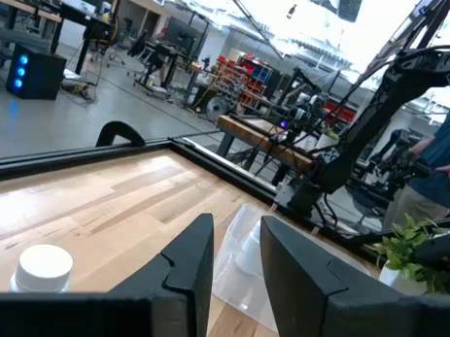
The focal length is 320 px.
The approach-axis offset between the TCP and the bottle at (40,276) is 8.7 centimeters.
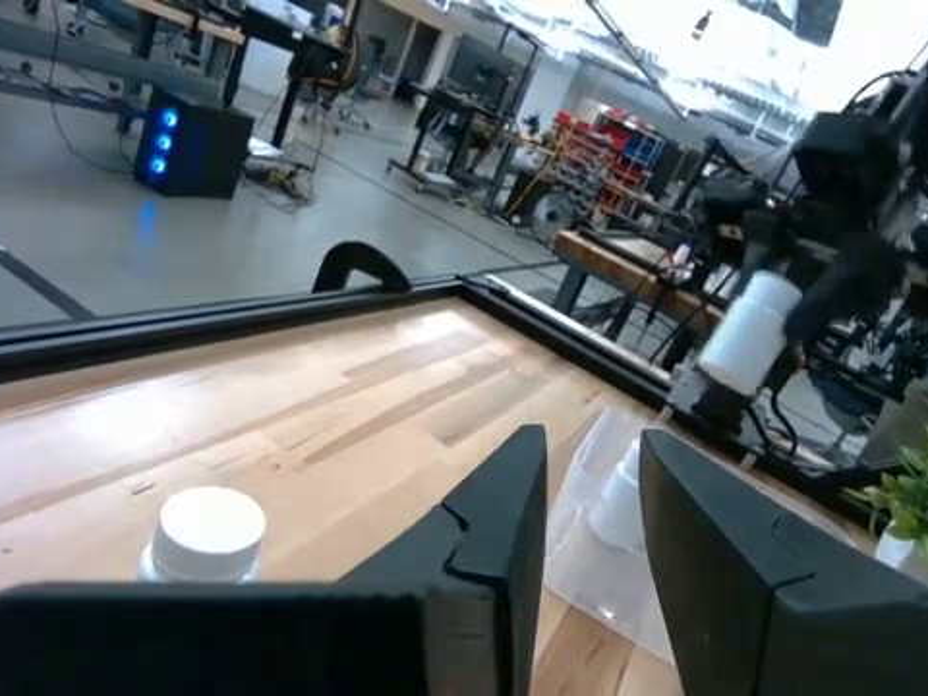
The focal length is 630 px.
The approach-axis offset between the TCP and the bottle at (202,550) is 8.7 centimeters.
